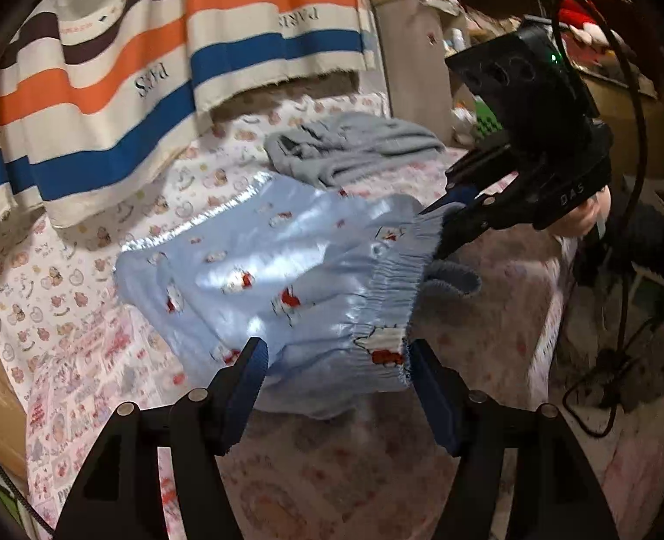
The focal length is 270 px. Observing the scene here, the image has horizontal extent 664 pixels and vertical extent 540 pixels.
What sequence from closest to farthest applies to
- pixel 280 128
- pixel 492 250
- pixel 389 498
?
pixel 389 498, pixel 492 250, pixel 280 128

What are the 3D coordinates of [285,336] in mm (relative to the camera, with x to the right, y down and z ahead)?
(-21, 31, 120)

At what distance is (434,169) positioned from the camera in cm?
42.4

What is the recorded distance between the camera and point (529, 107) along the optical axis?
4.36 inches

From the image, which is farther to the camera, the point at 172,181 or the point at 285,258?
the point at 172,181

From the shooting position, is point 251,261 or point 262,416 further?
point 251,261

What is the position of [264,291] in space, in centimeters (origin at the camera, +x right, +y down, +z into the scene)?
(-5.4, 1.7, 21.0)

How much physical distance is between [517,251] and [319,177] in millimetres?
302

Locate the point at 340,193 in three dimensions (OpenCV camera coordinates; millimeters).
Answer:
(11, -95, 320)

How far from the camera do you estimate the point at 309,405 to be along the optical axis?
0.389 feet

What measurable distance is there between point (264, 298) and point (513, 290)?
20.3 cm

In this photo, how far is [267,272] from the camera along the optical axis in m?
0.225

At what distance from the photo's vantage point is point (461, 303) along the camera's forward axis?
185 millimetres

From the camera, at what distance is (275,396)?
12.0cm

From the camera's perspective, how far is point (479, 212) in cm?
13.0

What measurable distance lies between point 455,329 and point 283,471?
0.140 m

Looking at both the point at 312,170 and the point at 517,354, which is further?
the point at 312,170

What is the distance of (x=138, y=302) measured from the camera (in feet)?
0.662

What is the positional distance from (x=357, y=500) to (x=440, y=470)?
0.044 m

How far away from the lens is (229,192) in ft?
1.634

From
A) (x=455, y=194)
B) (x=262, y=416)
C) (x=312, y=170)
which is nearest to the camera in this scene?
(x=262, y=416)

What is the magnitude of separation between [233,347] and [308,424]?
0.066 m

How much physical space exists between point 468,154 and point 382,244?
14.1 cm
